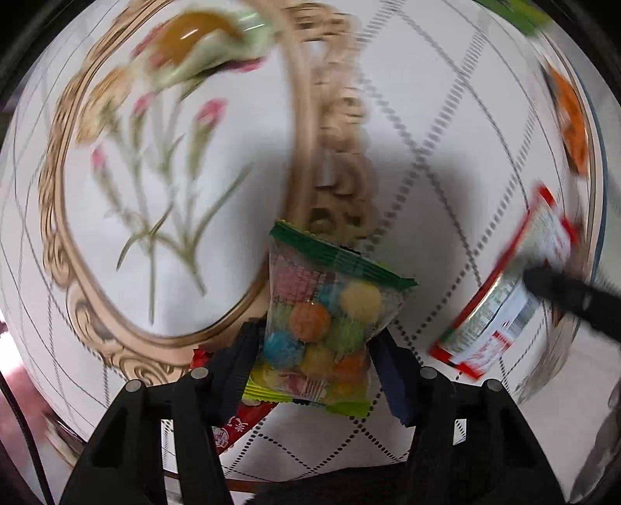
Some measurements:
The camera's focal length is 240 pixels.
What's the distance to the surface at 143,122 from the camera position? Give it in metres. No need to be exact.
Estimated at 0.07 m.
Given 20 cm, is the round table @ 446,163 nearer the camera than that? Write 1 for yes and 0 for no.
1
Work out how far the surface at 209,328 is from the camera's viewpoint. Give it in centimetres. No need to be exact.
About 9 cm from the camera.
